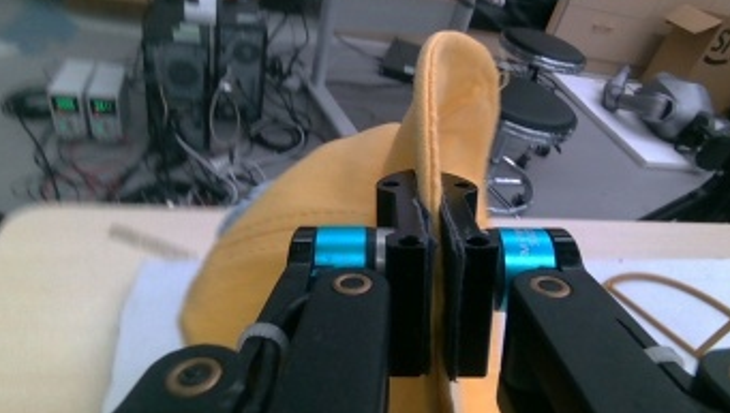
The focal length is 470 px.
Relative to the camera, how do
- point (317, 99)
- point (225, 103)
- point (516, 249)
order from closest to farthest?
point (516, 249)
point (225, 103)
point (317, 99)

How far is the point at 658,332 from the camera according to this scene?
1.155 ft

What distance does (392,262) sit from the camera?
0.263 feet

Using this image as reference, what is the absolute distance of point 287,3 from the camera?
2.516 metres

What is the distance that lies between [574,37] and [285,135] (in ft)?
6.699

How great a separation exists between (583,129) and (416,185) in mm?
2373

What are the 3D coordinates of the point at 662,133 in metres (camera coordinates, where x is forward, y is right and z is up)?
(2.199, 1.449, 0.355)

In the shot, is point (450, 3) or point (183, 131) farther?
point (450, 3)

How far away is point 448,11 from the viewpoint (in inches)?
72.33

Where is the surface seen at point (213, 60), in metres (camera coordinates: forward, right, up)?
(1.304, -0.428, 0.411)

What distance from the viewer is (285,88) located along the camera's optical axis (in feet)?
6.066

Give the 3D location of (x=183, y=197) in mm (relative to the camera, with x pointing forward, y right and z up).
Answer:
(1277, -495, 24)

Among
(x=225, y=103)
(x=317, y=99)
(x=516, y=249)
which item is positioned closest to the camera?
(x=516, y=249)

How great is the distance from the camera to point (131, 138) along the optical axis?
1.436 meters

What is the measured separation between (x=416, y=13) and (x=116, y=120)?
1141 millimetres

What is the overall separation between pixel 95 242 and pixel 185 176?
1.063 m

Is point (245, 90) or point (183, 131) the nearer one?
point (183, 131)

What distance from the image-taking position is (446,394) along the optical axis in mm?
89

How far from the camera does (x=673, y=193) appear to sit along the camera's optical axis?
1890 millimetres

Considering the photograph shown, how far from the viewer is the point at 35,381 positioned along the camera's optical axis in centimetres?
25.6

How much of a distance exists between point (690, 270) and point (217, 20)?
4.473 ft

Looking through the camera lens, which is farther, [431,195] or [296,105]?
[296,105]

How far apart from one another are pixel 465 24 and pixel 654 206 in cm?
103.9
